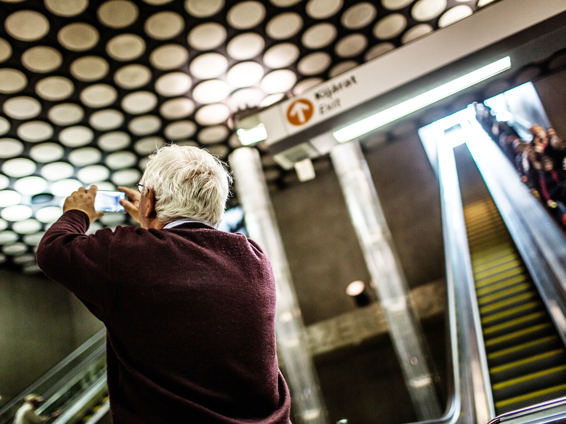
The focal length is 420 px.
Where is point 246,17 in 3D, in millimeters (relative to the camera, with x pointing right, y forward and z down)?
(-527, 5962, -2767)

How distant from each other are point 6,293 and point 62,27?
28.3 ft

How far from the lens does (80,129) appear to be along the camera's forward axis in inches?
286

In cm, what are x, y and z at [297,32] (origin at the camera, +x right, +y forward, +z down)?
(22, 658, -281)

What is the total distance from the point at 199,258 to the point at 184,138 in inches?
297

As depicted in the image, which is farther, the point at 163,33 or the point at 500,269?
the point at 500,269

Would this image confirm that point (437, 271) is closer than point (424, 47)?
No

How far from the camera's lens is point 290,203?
1066 centimetres

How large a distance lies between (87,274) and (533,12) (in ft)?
16.0

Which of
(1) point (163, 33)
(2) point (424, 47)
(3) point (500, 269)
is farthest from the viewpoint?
(3) point (500, 269)

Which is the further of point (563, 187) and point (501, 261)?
point (501, 261)

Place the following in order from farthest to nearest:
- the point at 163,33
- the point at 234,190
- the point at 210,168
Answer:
the point at 234,190, the point at 163,33, the point at 210,168

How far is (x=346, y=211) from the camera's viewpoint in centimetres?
995

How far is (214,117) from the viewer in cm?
787

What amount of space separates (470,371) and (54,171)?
7.95 m

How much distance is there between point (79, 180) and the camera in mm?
8762

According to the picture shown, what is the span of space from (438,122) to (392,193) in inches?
71.5

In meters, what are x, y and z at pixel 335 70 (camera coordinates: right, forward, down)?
(0.96, 7.76, -2.61)

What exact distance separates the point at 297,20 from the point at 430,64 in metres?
2.70

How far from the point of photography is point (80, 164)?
8.27 m

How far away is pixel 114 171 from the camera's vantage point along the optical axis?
8795mm

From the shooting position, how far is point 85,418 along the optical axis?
6528mm

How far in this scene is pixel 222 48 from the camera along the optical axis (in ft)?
20.9
